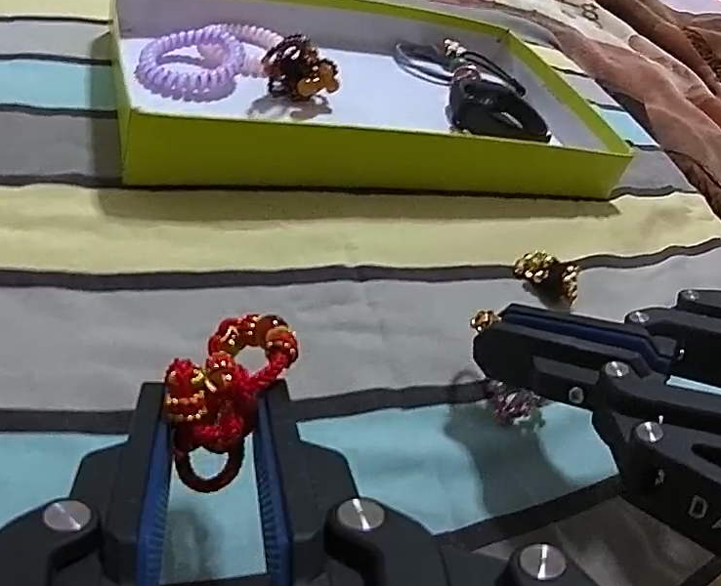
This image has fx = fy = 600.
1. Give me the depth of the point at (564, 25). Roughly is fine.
Approximately 810 mm.
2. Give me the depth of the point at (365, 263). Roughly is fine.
Approximately 232 mm.
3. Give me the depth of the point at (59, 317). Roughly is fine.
Approximately 168 mm.
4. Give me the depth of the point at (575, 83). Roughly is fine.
Approximately 468 mm.
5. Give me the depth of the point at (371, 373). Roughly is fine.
Approximately 197 mm.
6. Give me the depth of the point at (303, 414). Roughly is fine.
Approximately 179 mm.
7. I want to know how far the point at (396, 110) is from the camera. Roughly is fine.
Approximately 323 mm.
